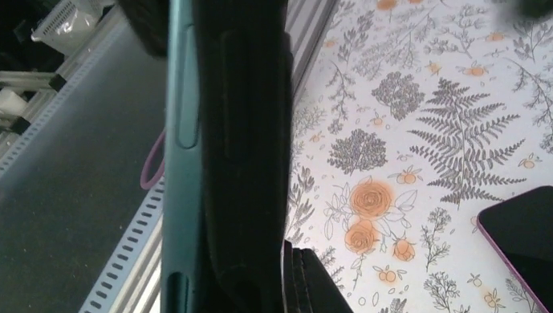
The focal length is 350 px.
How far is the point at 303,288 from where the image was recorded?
0.234ft

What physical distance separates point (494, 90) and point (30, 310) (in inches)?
22.66

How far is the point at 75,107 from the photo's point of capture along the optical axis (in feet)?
2.04

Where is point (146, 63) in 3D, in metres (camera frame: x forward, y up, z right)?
(0.625, 0.171, -0.240)

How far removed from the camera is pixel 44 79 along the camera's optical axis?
2.260 ft

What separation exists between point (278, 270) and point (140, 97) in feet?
1.87

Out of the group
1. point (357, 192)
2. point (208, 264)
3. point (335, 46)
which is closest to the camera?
point (208, 264)

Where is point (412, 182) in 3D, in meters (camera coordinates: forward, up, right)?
(0.337, -0.025, 0.131)

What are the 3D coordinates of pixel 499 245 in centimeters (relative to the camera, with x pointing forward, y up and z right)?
(27.5, -7.0, 17.6)

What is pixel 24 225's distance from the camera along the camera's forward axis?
1.590 feet

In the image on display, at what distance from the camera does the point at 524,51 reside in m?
0.38

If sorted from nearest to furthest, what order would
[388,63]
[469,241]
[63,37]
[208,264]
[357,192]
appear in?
[208,264] < [469,241] < [357,192] < [388,63] < [63,37]

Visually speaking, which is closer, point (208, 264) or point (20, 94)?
point (208, 264)

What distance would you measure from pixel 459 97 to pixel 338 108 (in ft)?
0.43

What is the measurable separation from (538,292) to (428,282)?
72 millimetres

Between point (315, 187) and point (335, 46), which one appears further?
point (335, 46)

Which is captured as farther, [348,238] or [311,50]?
[311,50]

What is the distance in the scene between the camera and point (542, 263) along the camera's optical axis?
0.26 metres

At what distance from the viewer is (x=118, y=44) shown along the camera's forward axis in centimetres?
71.2

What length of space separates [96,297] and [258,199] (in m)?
0.41

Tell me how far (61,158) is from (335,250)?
0.47m

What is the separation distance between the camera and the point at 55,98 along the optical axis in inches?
26.50

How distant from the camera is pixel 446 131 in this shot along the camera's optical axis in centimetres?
35.5
